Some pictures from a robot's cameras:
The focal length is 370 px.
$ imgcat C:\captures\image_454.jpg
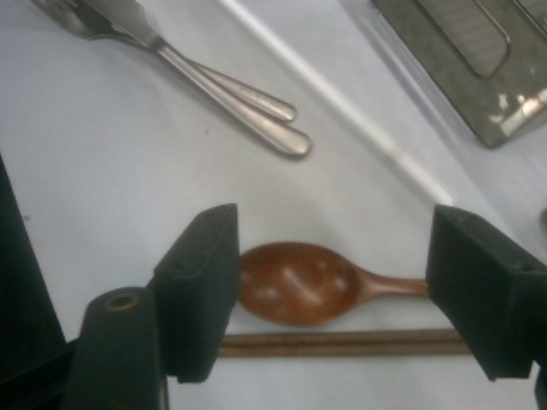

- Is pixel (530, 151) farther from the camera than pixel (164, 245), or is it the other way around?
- Pixel (530, 151)
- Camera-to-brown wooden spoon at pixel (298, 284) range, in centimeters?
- 17.7 cm
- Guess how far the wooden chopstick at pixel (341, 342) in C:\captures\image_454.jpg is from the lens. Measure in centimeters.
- 18.2 cm
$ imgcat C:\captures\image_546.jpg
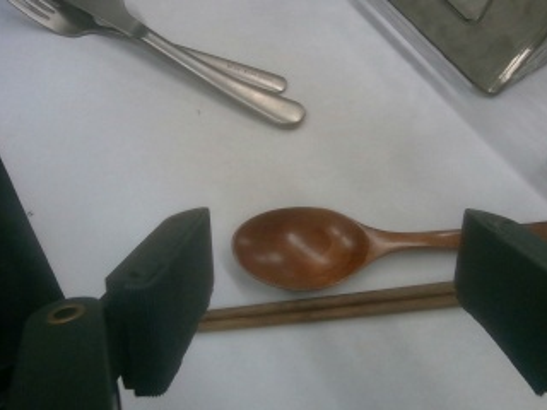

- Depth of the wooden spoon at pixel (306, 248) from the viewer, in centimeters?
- 17.3 cm
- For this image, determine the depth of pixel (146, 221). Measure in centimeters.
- 19.7 cm
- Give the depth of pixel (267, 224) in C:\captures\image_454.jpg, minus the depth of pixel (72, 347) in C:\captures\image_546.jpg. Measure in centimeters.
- 14.7 cm
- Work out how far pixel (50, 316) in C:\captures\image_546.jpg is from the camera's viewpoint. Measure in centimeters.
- 6.6 cm
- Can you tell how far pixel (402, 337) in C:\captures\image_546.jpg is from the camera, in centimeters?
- 17.4 cm
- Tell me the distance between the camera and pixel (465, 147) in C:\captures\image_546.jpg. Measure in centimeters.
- 21.4 cm
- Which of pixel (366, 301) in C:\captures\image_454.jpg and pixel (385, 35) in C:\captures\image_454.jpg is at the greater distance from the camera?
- Pixel (385, 35) in C:\captures\image_454.jpg
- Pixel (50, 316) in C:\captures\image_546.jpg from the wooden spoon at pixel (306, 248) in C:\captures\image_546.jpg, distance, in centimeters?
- 12.0 cm
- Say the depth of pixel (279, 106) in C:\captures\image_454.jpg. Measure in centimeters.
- 23.1 cm
